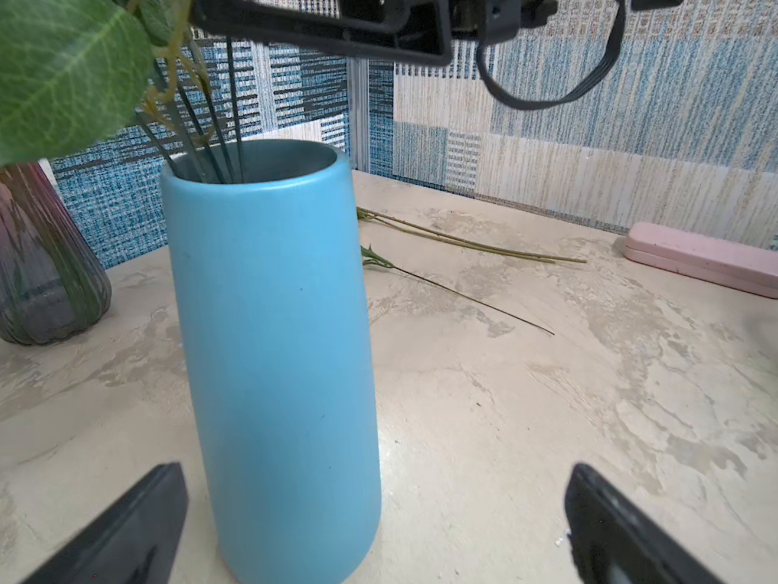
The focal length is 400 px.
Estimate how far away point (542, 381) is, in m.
0.354
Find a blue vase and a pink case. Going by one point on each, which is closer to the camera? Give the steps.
Blue vase: pixel (265, 259), depth ≈ 13.6 cm
Pink case: pixel (749, 268), depth ≈ 45.8 cm
Compare the depths: 13.6 < 45.8
Closer to the camera: blue vase
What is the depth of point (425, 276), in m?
0.506
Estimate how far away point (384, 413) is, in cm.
32.6
